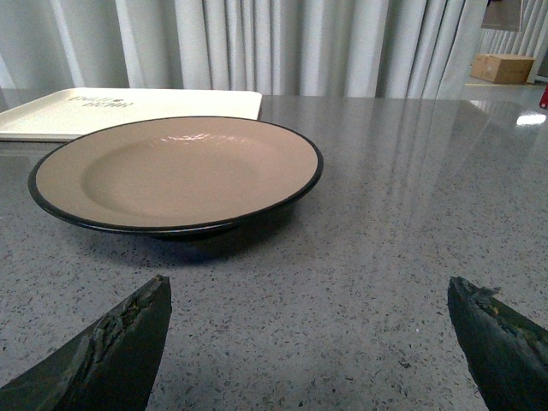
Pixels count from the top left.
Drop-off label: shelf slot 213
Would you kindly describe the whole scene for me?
A shallow, pinkish-beige dish with a dark rim sits on a speckled grey surface, with a flat cream-coloured item behind it. Pale, pleated curtain-like material hangs in the background, and a brown box can be seen towards the upper right. Two dark gripper fingers reach in from the lower corners.
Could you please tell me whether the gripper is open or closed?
The gripper is open, with its two fingers spread well apart.
quick check: the plate at column 172, row 167 or the worktop at column 360, row 258 closer to cam?
worktop
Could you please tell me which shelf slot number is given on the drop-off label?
Shelf slot 213
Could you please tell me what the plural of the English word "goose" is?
The plural of "goose" is "geese".
